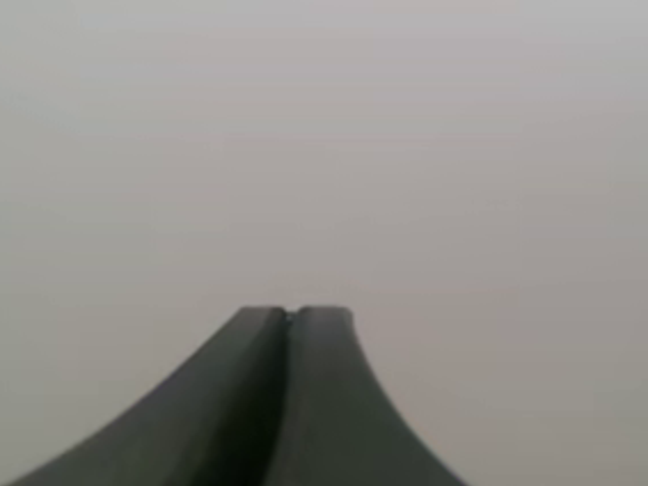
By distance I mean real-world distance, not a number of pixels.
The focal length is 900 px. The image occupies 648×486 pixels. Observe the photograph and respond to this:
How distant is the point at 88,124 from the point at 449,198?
0.217 meters

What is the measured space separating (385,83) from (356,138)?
0.037 m

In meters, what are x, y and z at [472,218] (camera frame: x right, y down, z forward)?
(0.087, -0.014, 0.516)

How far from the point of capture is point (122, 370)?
0.536 m

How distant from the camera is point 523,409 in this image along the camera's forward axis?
52.2cm

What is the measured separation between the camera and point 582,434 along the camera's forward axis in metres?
0.521

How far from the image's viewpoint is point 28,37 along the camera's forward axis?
1.752ft

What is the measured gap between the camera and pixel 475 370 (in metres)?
0.522

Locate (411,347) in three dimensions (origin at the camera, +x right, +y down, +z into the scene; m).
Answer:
(0.051, 0.059, 0.523)

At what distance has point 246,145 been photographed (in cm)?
52.4

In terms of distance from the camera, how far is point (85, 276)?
0.536 m

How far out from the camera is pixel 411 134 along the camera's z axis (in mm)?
516

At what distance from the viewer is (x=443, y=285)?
20.46 inches

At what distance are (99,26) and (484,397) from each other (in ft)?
1.029

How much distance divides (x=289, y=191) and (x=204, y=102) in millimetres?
73

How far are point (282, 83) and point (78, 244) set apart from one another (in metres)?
0.151

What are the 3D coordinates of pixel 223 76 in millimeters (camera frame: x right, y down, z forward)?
(-59, -98, 523)

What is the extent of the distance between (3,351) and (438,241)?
0.260m
